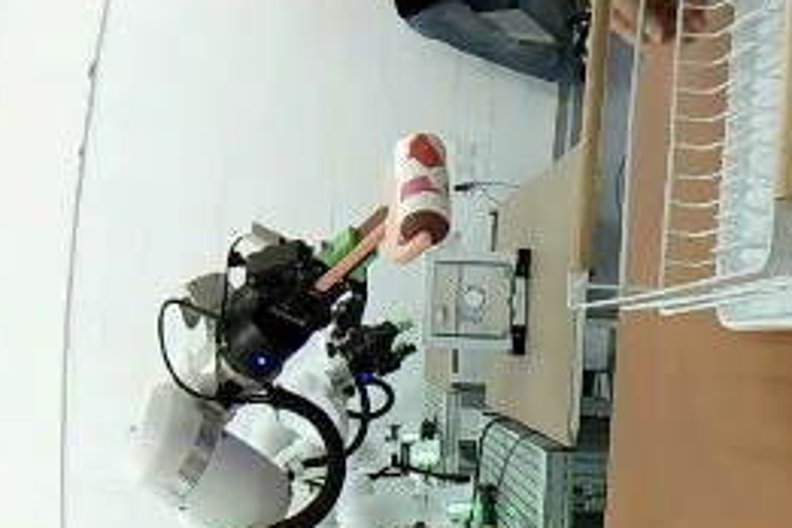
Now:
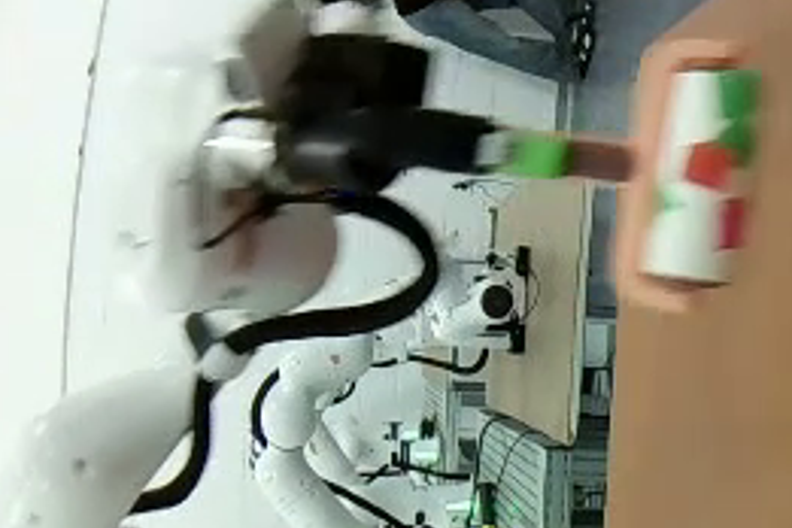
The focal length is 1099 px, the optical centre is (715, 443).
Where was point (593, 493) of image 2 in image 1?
[593, 494]
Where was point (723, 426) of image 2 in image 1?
[725, 428]
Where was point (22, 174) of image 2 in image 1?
[23, 175]
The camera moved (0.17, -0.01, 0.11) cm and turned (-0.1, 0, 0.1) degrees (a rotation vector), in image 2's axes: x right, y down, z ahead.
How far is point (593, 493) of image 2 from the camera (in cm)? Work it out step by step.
Same point in image 1: (593, 494)
Lens distortion: small
With the camera's turn undone = (593, 494) rotated by (0.1, 0, -0.1) degrees = (593, 492)
Disparity in y = 492 - 493 = -1 px, too small to triangulate
Estimated depth ~ 209.9 cm
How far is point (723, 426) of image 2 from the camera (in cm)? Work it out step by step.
Same point in image 1: (725, 428)
Lens distortion: small
With the camera's turn undone = (725, 428) rotated by (0.1, 0, -0.1) degrees = (725, 426)
Disparity in x = 725 - 723 = 2 px, too small to triangulate
Estimated depth ~ 96.9 cm
